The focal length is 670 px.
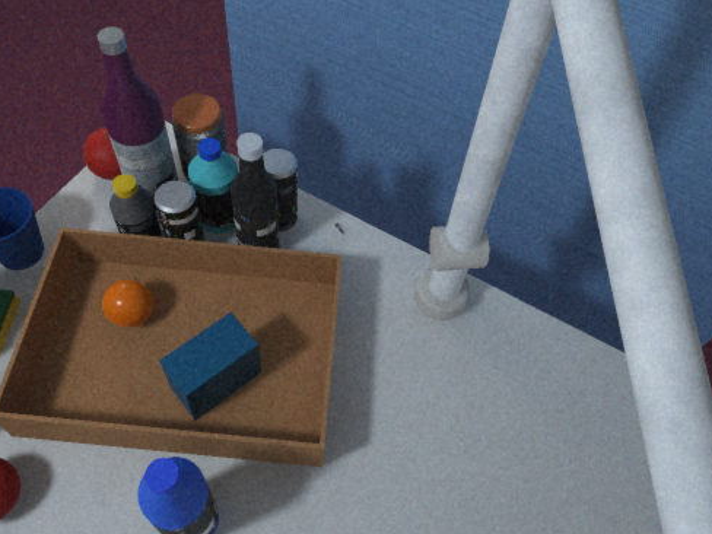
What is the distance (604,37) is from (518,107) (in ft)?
0.590

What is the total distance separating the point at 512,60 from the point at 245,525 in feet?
1.916

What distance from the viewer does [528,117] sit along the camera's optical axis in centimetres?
103.8

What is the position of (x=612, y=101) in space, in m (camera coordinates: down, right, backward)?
(-0.109, 0.168, -0.441)

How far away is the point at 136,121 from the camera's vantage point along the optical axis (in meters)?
0.843

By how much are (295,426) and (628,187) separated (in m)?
0.548

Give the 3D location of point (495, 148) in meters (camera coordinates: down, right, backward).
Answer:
(-0.120, 0.139, -0.673)

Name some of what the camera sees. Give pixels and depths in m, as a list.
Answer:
- cup (0, 222): 0.929 m
- can (285, 184): 0.903 m
- bottle (134, 118): 0.840 m
- jar (197, 126): 0.925 m

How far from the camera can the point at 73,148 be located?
7.380ft

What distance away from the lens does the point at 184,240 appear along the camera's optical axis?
0.894 m

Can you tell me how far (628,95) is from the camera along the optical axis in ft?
1.448

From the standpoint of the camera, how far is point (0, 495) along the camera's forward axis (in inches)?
28.68

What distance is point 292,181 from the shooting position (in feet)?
2.985

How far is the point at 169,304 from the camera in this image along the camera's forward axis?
923 millimetres
